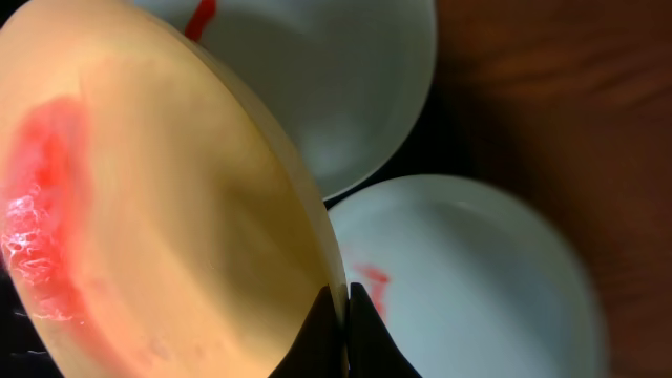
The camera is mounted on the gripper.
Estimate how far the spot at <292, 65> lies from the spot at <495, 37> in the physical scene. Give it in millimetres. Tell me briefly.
Between the spot at <495, 37> and the spot at <292, 65>, the distance is 158mm.
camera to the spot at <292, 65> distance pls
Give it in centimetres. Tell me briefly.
The distance between the lens and the spot at <292, 65> is 21.6cm.
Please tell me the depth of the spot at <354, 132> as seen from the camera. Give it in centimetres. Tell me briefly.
The estimated depth of the spot at <354, 132> from the camera is 22.3cm.
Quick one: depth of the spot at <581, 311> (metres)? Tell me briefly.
From the lens, the spot at <581, 311> is about 0.245m away.
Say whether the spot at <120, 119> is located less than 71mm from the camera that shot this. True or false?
False.
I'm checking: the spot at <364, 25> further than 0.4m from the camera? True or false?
False.
